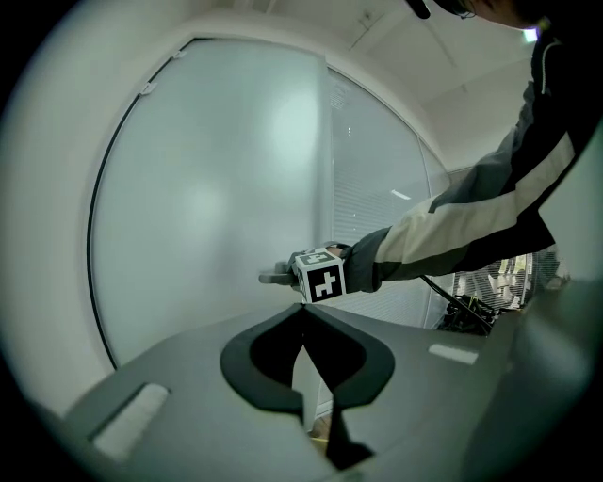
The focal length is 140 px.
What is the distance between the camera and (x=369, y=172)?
2.177 feet

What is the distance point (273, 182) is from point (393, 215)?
68.3 cm

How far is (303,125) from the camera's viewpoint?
530 millimetres

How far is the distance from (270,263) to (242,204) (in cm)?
21.5

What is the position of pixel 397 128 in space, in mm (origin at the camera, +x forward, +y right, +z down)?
(855, 770, -909)

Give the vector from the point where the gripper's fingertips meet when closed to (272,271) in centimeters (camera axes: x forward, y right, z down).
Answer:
(35.8, -10.9, 5.5)

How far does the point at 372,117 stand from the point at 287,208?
914 mm

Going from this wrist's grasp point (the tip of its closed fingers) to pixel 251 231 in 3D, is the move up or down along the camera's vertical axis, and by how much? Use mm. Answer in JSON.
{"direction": "up", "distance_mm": 81}

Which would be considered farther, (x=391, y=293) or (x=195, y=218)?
(x=391, y=293)

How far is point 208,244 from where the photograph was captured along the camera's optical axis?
39.3 centimetres

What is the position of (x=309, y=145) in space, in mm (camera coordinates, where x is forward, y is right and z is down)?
(536, 29, -399)

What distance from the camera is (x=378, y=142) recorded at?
71.7 centimetres

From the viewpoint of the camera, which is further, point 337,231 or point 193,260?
point 337,231

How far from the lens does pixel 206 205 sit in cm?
39.2

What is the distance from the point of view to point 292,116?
1.670ft

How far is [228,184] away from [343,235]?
0.472 meters

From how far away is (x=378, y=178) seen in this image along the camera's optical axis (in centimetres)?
69.0

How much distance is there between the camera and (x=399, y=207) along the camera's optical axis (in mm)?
769

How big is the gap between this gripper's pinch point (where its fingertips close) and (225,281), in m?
0.399

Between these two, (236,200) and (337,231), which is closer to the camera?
(236,200)

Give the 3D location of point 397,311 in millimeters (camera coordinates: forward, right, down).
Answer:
(773, 617, 469)

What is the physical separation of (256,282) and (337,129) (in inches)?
30.47

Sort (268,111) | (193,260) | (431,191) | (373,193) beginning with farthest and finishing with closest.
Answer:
(431,191) > (373,193) > (268,111) > (193,260)

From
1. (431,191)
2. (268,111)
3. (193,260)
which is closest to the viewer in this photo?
(193,260)

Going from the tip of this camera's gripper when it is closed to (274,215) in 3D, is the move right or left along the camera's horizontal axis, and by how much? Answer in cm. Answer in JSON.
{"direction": "left", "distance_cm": 10.4}

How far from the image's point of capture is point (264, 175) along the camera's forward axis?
0.466 m

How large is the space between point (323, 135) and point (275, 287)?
675 millimetres
